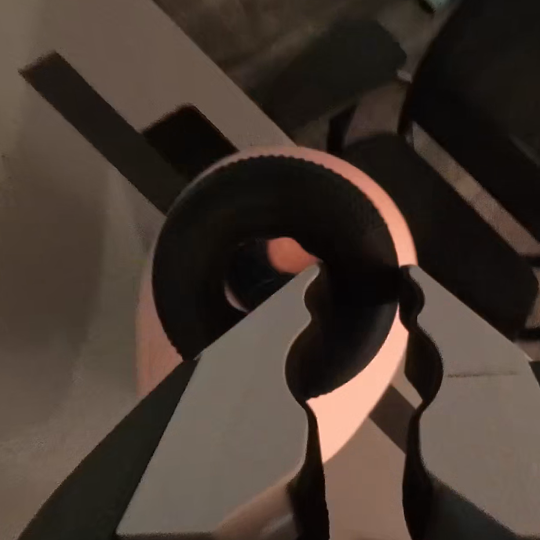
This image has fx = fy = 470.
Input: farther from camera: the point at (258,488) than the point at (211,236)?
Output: nope
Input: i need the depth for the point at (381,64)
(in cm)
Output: 67.3 centimetres
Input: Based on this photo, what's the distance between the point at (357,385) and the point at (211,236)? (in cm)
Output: 8.2 centimetres
